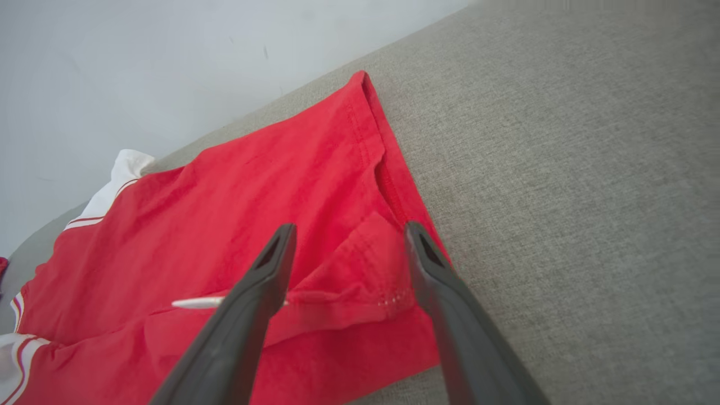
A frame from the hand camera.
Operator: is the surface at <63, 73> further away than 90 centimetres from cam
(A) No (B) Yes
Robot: A
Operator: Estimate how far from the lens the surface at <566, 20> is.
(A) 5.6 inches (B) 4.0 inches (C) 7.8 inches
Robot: C
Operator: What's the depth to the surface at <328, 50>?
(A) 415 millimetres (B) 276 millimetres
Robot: A
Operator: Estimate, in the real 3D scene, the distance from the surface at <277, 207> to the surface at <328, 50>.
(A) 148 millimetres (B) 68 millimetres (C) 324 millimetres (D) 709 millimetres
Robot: C
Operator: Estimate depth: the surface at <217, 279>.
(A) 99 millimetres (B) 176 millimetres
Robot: B
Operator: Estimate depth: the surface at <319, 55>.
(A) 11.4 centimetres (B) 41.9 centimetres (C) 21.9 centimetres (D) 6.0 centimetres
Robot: B
